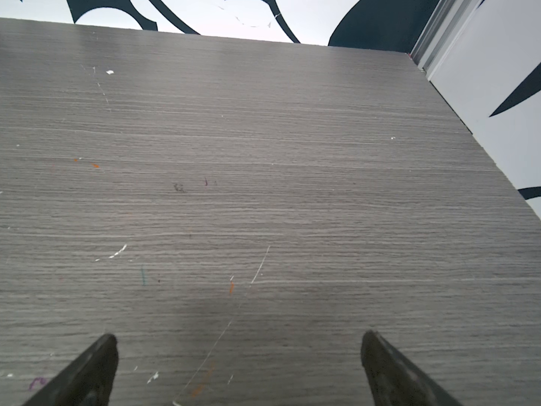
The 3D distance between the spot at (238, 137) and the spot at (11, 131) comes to 0.197 meters.
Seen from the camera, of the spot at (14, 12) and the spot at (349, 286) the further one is the spot at (14, 12).
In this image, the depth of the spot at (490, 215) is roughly 0.236 meters.
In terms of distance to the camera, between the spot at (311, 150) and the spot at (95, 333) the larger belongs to the spot at (311, 150).
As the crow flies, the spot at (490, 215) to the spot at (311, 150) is 0.158 meters.
